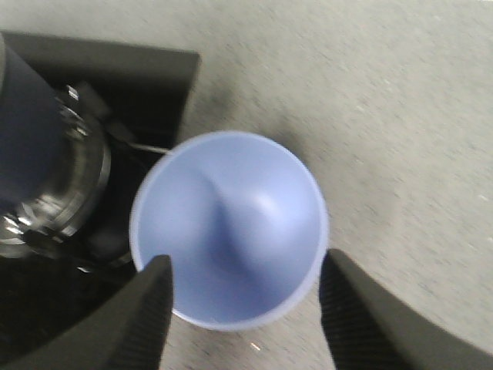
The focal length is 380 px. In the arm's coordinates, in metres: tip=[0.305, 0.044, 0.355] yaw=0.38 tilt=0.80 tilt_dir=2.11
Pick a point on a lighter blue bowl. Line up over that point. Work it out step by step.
Lighter blue bowl: at (229, 204)
Where the gripper would land: (294, 322)
Error right in the image ≈ -0.051 m
Error up in the image ≈ 0.104 m
Image right, in the arm's axes = (cos(yaw), sin(yaw)) = (cos(0.38), sin(0.38)) = (0.929, 0.371)
Image up, in the arm's axes = (-sin(yaw), cos(yaw)) = (-0.371, 0.929)
Move = error right × image right + error up × image up = -0.051 × (0.929, 0.371) + 0.104 × (-0.371, 0.929) = (-0.086, 0.078) m
Goal = tip + move = (0.305, 0.044) + (-0.086, 0.078) = (0.219, 0.122) m
Length of the move = √((-0.086)² + 0.078²) = 0.116 m
Already lined up (within 0.02 m)? 0.116 ≥ 0.02, so no
